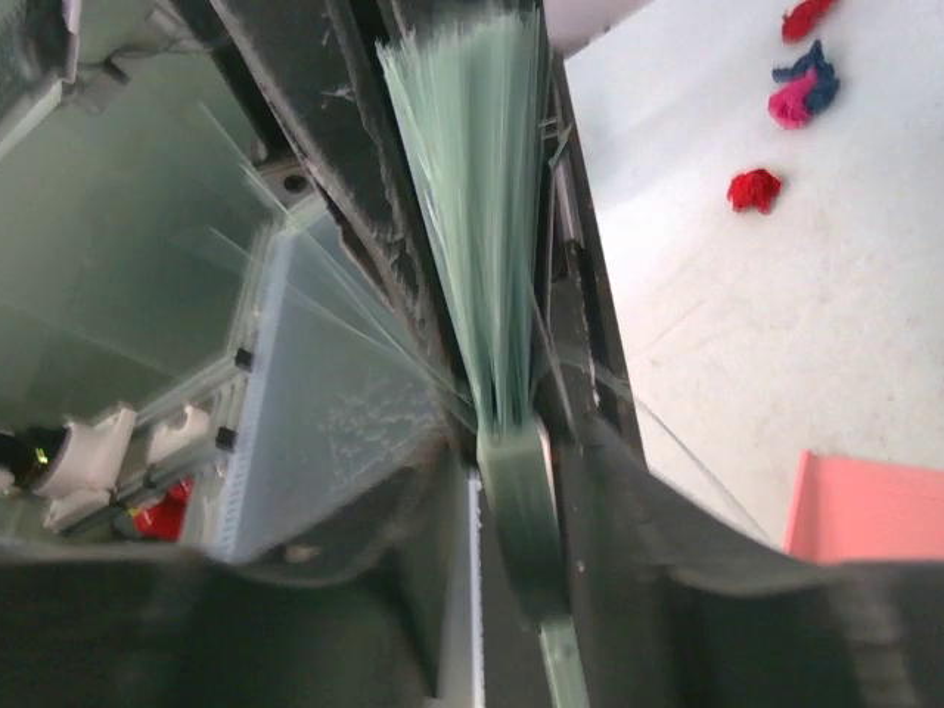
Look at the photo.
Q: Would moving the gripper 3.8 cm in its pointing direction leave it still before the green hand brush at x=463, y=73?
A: nope
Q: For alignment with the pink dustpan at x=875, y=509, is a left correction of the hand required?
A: nope
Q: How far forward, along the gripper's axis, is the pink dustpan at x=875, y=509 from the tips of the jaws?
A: It's 0.071 m.
